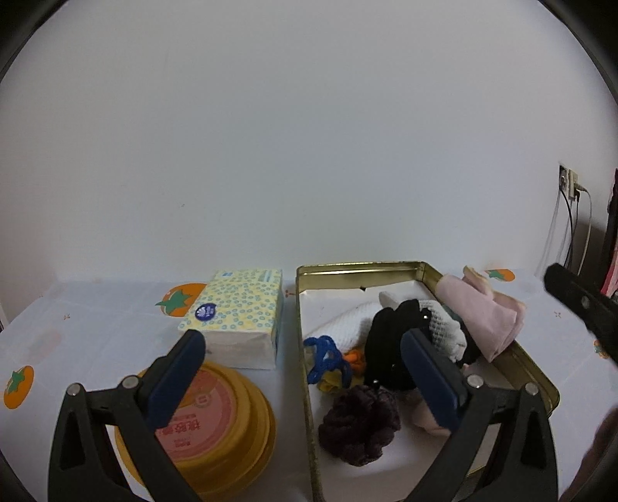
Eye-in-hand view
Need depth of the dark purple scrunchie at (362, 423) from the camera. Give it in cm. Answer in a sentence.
Seen from the camera, the dark purple scrunchie at (362, 423) lies at a depth of 12.0 centimetres.
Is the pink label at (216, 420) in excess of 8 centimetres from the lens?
yep
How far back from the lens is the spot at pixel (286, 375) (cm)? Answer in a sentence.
The distance between the lens and the spot at pixel (286, 375) is 20.7 centimetres.
